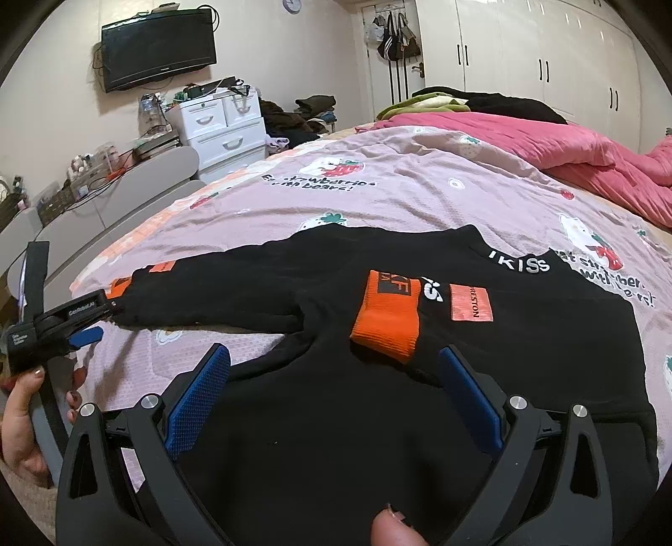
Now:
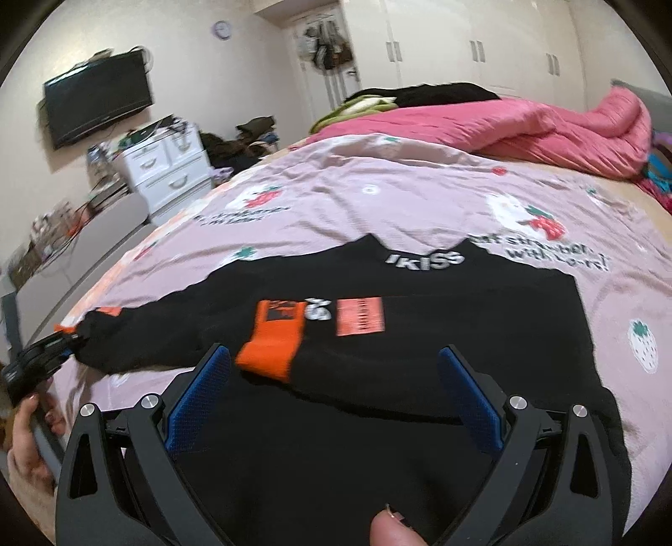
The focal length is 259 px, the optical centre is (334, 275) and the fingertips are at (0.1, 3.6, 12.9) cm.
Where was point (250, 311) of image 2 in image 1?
[351, 280]
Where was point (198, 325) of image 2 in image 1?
[282, 286]
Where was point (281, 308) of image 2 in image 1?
[395, 282]
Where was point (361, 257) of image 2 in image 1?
[461, 247]
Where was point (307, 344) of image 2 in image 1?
[426, 324]
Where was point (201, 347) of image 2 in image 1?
[294, 311]
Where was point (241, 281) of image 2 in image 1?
[335, 247]
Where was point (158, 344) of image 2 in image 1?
[224, 302]
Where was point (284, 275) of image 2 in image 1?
[382, 249]
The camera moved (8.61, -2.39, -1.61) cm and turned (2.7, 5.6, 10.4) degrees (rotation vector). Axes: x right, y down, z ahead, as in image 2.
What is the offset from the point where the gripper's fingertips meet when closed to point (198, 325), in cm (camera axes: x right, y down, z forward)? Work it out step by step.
In image 1: (282, 286)
Lens distortion: too large to triangulate
Depth: about 25.2 cm
Right of the camera: about -14.9 cm
Down from the camera: about 5.4 cm
From the fingertips = (right, down, depth) - fingertips = (-14.9, 5.4, 25.2) - (0.1, 3.6, 12.9) = (-15.0, 1.8, 12.3) cm
Is that point where the fingertips would close? no
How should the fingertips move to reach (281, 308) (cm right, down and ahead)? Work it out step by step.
In image 1: (395, 282)
Lens distortion: small
Corrected for the turn = (395, 282) rotated by (-2.7, -5.6, -10.4) degrees = (370, 285)
Shift in x = 370 - 281 = 89 px
Pixels from centre = 370 - 334 = 36 px
Depth = (focal length * move right - pixels from centre * move ahead) / shift = (259 * 8.61 - 36 * (-1.61)) / 89 = (2229.99 - (-57.96)) / 89 = 2287.95 / 89 = 25.7 cm
Right of the camera = (x - centre x) * depth / focal length = (281 - 334) * 25.7 / 259 = -5.3 cm
Down from the camera = (y - centre y) * depth / focal length = (308 - 275) * 25.7 / 259 = 3.3 cm
From the fingertips = (right, down, depth) - fingertips = (-5.3, 3.3, 25.7) - (0.1, 3.6, 12.9) = (-5.4, -0.3, 12.8) cm
Is that point where the fingertips would close? no
